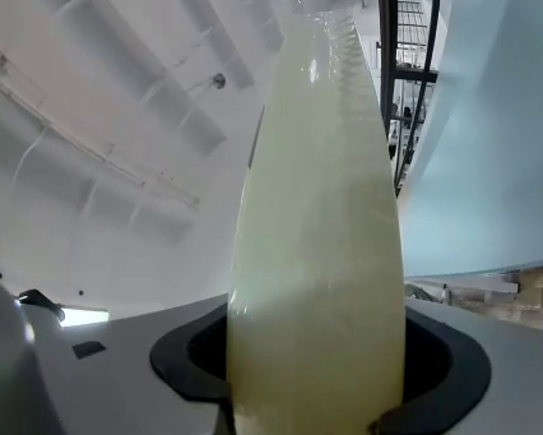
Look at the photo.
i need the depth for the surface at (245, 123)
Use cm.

287 cm

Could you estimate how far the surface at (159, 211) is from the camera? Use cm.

226 cm

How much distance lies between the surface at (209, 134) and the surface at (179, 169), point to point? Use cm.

68 cm

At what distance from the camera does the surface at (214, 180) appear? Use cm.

274 cm

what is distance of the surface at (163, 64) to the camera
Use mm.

1808 mm

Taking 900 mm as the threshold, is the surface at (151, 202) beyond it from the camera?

Yep

